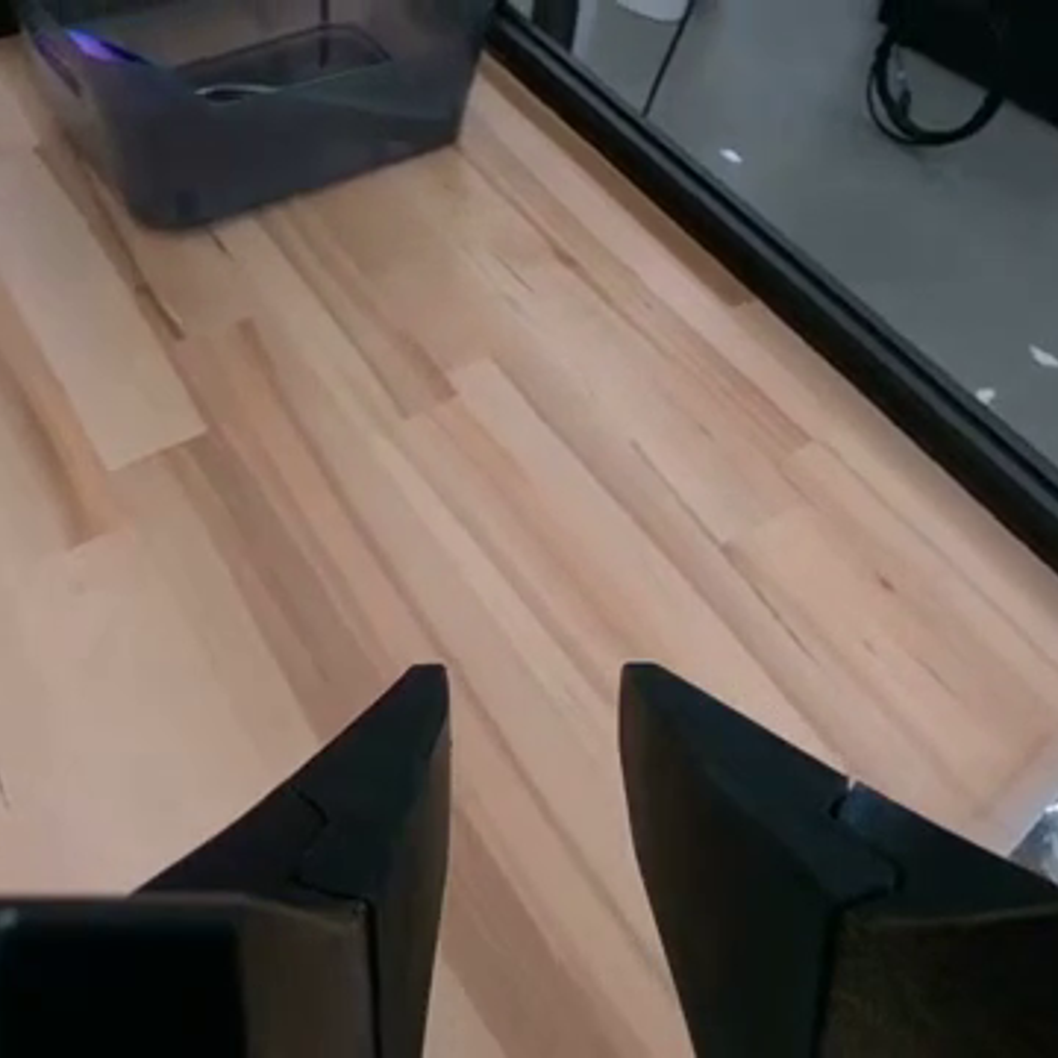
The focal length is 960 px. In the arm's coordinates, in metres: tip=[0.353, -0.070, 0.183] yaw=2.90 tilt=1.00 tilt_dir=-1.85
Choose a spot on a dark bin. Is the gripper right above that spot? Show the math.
Dark bin: pixel (233, 101)
Spot straight below the gripper: (457, 1013)
Offset right in the image ≈ -0.102 m
Offset up in the image ≈ 0.346 m
Image right, in the arm's axes = (cos(yaw), sin(yaw)) = (cos(2.90), sin(2.90)) = (-0.971, 0.239)
Image up, in the arm's axes = (-sin(yaw), cos(yaw)) = (-0.239, -0.971)
Move = offset right · image right + offset up · image up = -0.102 · (-0.971, 0.239) + 0.346 · (-0.239, -0.971) = (0.016, -0.360) m
Goal = tip + move = (0.353, -0.070) + (0.016, -0.360) = (0.369, -0.430) m
Distance to move = √(0.016² + (-0.360)²) = 0.360 m
Lined up (within 0.02 m)? 0.360 ≥ 0.02, so no
